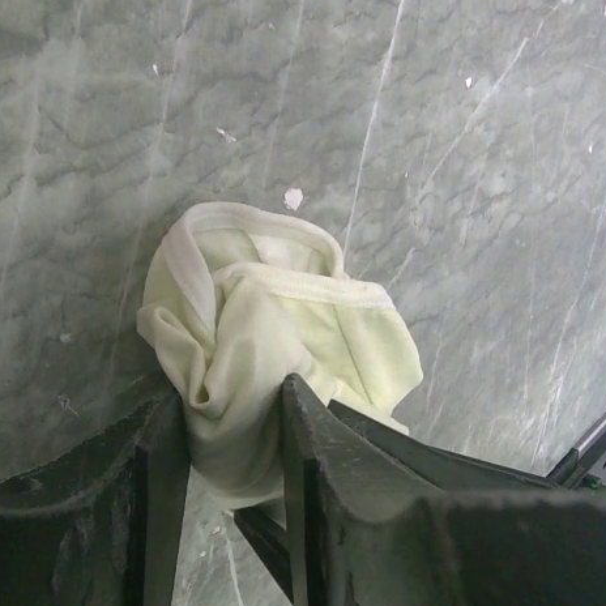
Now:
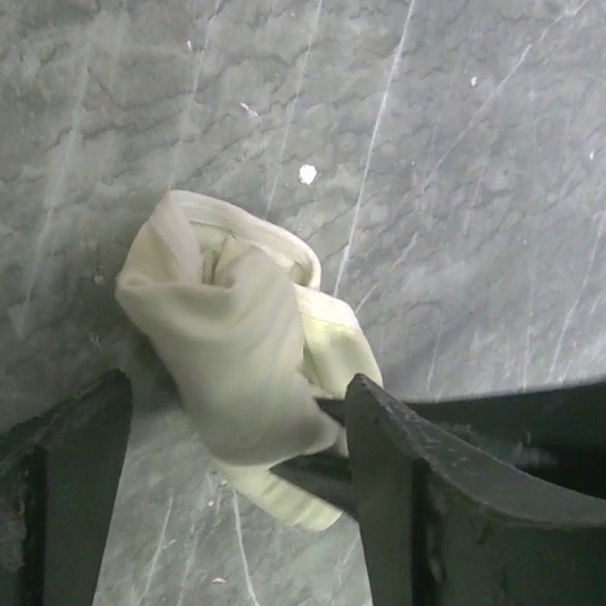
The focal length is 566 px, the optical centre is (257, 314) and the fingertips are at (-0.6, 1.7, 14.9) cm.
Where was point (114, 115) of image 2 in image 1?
[72, 156]
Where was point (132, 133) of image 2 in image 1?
[95, 174]
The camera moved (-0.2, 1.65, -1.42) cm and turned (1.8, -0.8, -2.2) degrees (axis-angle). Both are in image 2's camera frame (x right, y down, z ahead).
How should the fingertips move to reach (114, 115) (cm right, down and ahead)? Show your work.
In image 1: (72, 156)
Lens distortion: small
Without the rotation = (72, 156) rotated by (-1.8, 0.8, 2.2) degrees = (88, 169)
Disparity in y = 169 - 115 = 54 px
Pixels from centre = 169 - 314 = -145 px
Depth = (focal length * move down - pixels from centre * move ahead) / disparity = (566 * 1.65 - (-145) * (-1.42)) / 54 = (933.9 - 205.9) / 54 = 728 / 54 = 13.5 cm
Right of the camera = (x - centre x) * depth / focal length = (114 - 257) * 13.5 / 566 = -3.4 cm
Down from the camera = (y - centre y) * depth / focal length = (115 - 314) * 13.5 / 566 = -4.7 cm
Offset = (right, down, depth) - fingertips = (-3.4, -4.7, 13.5) - (-0.6, 1.7, 14.9) = (-2.8, -6.4, -1.4) cm
Between the fingers? no
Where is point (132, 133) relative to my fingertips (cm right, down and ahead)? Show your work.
In image 1: (95, 174)
Lens distortion: small
Without the rotation = (95, 174) rotated by (-1.8, 0.8, 2.2) degrees = (110, 187)
Disparity in y = 187 - 133 = 54 px
Pixels from centre = 187 - 314 = -127 px
Depth = (focal length * move down - pixels from centre * move ahead) / disparity = (566 * 1.65 - (-127) * (-1.42)) / 54 = (933.9 - 180.34) / 54 = 753.56 / 54 = 14.0 cm
Right of the camera = (x - centre x) * depth / focal length = (132 - 257) * 14.0 / 566 = -3.1 cm
Down from the camera = (y - centre y) * depth / focal length = (133 - 314) * 14.0 / 566 = -4.5 cm
Offset = (right, down, depth) - fingertips = (-3.1, -4.5, 14.0) - (-0.6, 1.7, 14.9) = (-2.5, -6.2, -0.9) cm
Between the fingers? no
